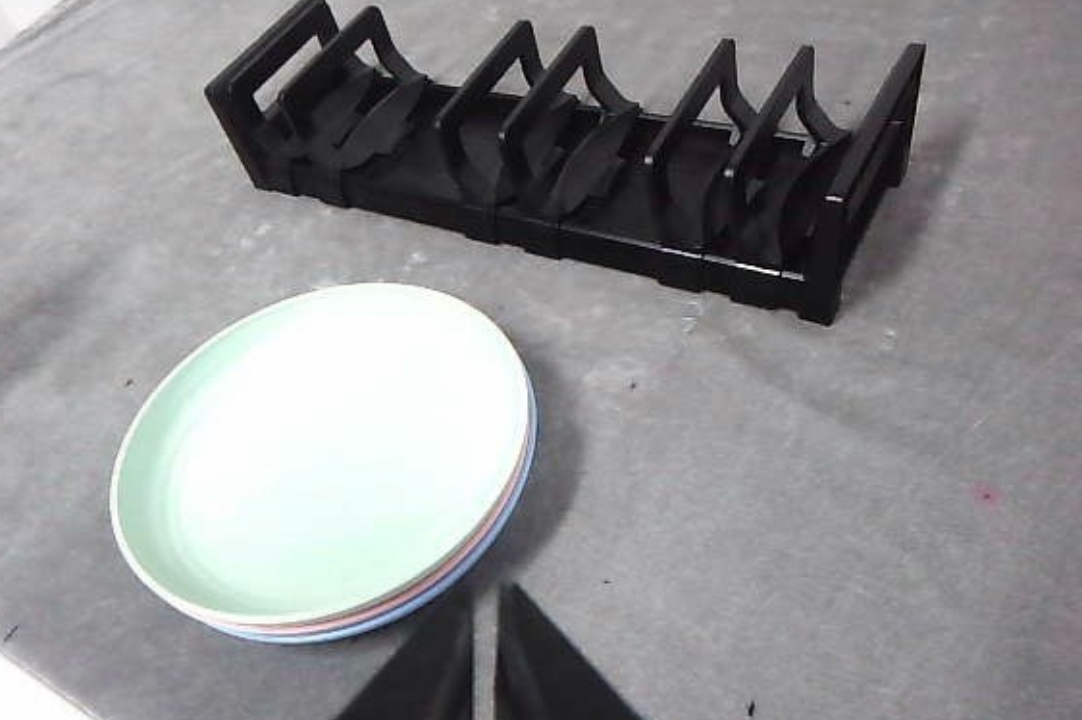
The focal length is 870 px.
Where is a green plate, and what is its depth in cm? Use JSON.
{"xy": [322, 443], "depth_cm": 44.8}
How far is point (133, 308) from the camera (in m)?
0.563
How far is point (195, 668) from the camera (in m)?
0.393
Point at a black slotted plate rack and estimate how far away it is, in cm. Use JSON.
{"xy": [563, 149], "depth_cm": 51.9}
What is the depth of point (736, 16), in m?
0.603
